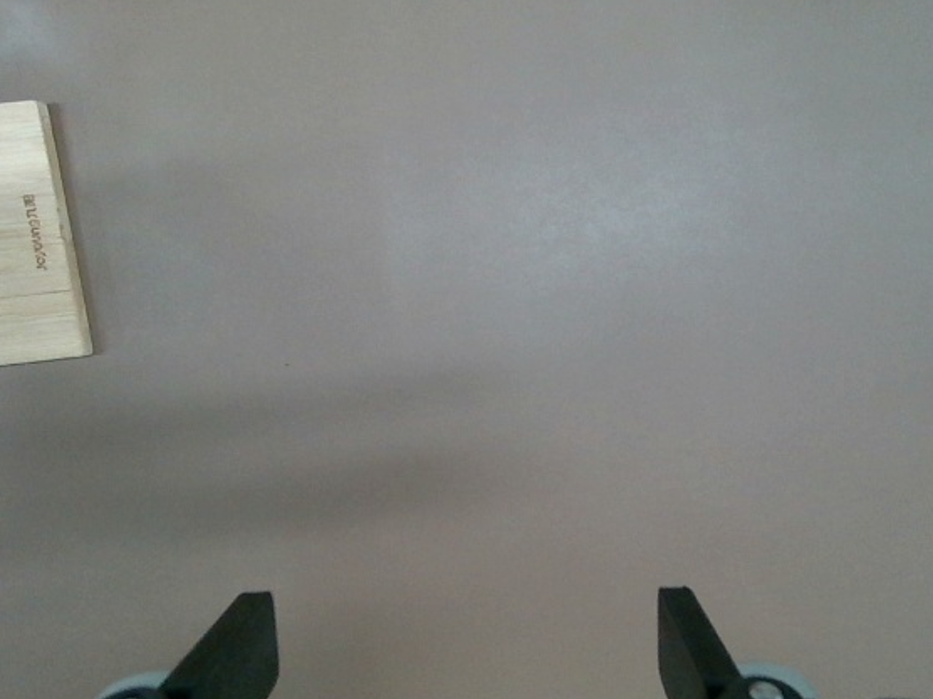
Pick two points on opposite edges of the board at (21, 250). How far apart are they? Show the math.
True size ≈ 23.7 cm
Opposite edges: (7, 103), (32, 361)
Size in the image = √((32 − 7)² + (361 − 103)²) = 259 px
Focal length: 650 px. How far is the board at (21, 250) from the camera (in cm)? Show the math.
Distance from the camera = focal length × true size ÷ size in the image = 650 × 23.7 ÷ 259 = 59.5 cm
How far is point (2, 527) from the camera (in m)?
0.65
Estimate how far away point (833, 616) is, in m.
0.68
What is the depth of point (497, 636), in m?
0.67
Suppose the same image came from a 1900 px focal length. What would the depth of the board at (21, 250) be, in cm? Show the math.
Distance from the camera = focal length × true size ÷ size in the image = 1900 × 23.7 ÷ 259 = 173.9 cm
